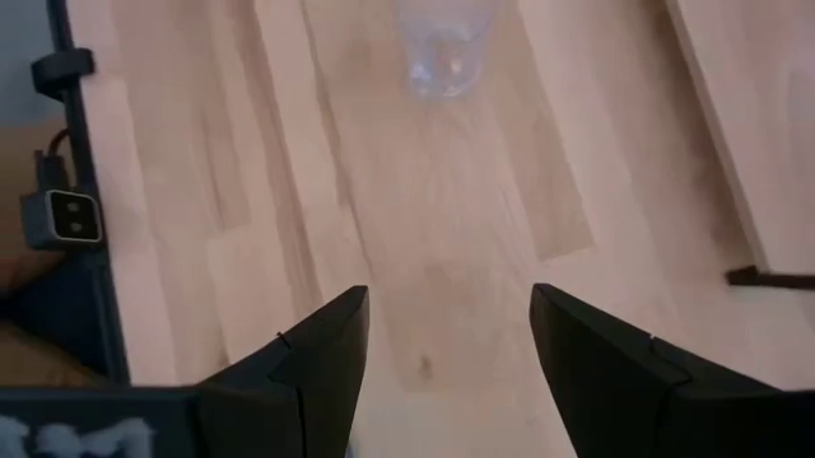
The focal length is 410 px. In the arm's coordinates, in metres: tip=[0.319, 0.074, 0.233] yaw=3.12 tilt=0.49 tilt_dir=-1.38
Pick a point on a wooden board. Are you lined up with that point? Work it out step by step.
Wooden board: pixel (748, 37)
Going straight down, the gripper lands at: (453, 285)
Offset right in the image ≈ 0.220 m
Offset up in the image ≈ 0.186 m
Image right, in the arm's axes = (cos(yaw), sin(yaw)) = (cos(3.12), sin(3.12)) = (-1.000, 0.022)
Image up, in the arm's axes = (-sin(yaw), cos(yaw)) = (-0.022, -1.000)
Move = offset right × image right + offset up × image up = 0.220 × (-1.000, 0.022) + 0.186 × (-0.022, -1.000) = (-0.224, -0.181) m
Goal = tip + move = (0.319, 0.074) + (-0.224, -0.181) = (0.095, -0.107) m
Distance to move = √((-0.224)² + (-0.181)²) = 0.288 m
Lined up (within 0.02 m)? 0.288 ≥ 0.02, so no
